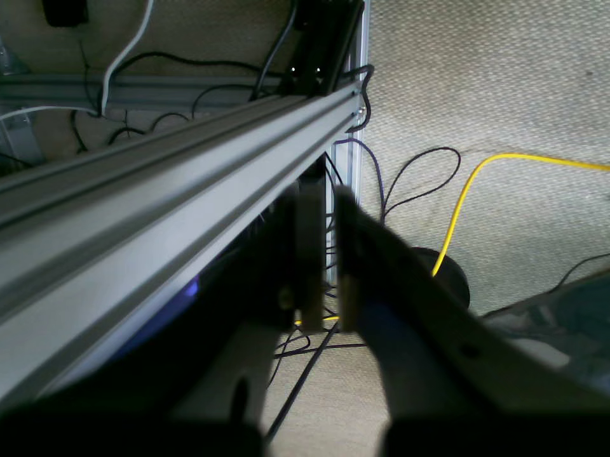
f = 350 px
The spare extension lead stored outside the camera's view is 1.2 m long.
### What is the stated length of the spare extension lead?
The spare extension lead is stated to be 1.2 m long.

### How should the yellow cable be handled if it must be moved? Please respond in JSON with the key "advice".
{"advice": "Lift it gently, avoid pulling or sharply bending it, and keep it from snagging on the nearby dark cables."}

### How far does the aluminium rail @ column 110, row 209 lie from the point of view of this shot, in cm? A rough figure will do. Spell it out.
thirteen centimetres

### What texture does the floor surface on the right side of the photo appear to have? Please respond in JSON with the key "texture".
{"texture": "fine, speckled and carpet-like"}

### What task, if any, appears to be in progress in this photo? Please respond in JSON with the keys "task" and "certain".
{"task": "unclear; the camera is viewing an area with cables and metal profiles, and no specific manipulation is evident", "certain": false}

